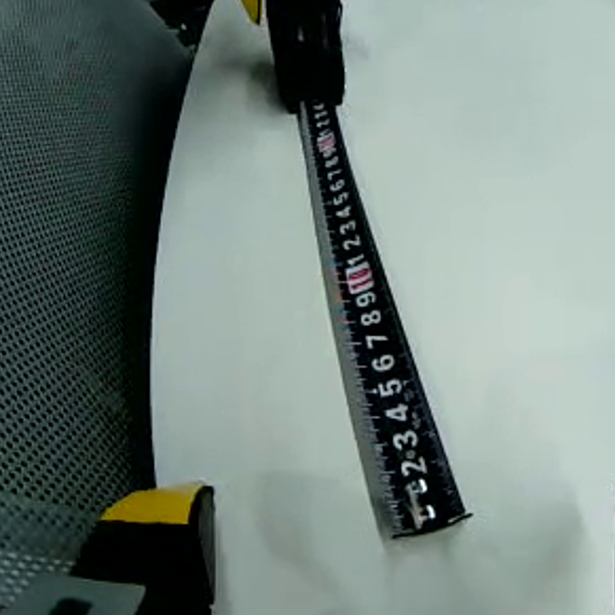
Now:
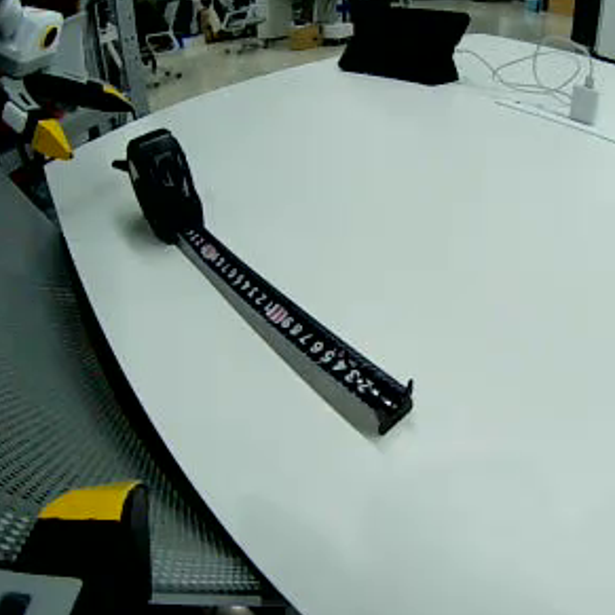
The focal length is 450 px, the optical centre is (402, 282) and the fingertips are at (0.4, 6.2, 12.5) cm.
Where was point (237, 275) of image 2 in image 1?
[341, 192]
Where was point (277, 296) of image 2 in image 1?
[376, 246]
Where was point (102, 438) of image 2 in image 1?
[81, 345]
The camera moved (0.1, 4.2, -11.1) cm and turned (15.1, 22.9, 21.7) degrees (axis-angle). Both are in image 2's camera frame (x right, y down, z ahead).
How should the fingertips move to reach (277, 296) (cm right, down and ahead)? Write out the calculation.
Match in image 1: (376, 246)
Lens distortion: small
Corrected for the turn = (376, 246) rotated by (-15.1, -22.9, -21.7) degrees = (193, 419)
Parallax in y = 419 - 296 = 123 px
Pixels from centre = 419 - 282 = 137 px
Depth = (focal length × move down - pixels from centre × move ahead) / parallax = (450 × 4.2 - 137 × (-11.1)) / 123 = (1890 - (-1520.7)) / 123 = 3410.7 / 123 = 27.7 cm
Right of the camera ≈ -7.9 cm
Down from the camera ≈ 0.9 cm
Offset = (right, down, depth) - fingertips = (-7.9, 0.9, 27.7) - (0.4, 6.2, 12.5) = (-8.3, -5.3, 15.2) cm
Would the fingertips close on that exact spot? no
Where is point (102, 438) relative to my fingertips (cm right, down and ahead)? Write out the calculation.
Match in image 1: (81, 345)
Lens distortion: noticeable, but triangulation still works here
Corrected for the turn = (81, 345) rotated by (-15.1, -22.9, -21.7) degrees = (-301, 813)
Parallax in x = -301 - 102 = -403 px
Pixels from centre = -301 - 402 = -703 px
Depth = (focal length × move right - pixels from centre × move ahead) / parallax = (450 × 0.1 - (-703) × (-11.1)) / (-403) = (45 - 7803.3) / (-403) = -7758.3 / (-403) = 19.3 cm
Right of the camera ≈ -16.2 cm
Down from the camera ≈ 8.4 cm
Offset = (right, down, depth) - fingertips = (-16.2, 8.4, 19.3) - (0.4, 6.2, 12.5) = (-16.6, 2.2, 6.8) cm
Would the fingertips close on that exact spot? no
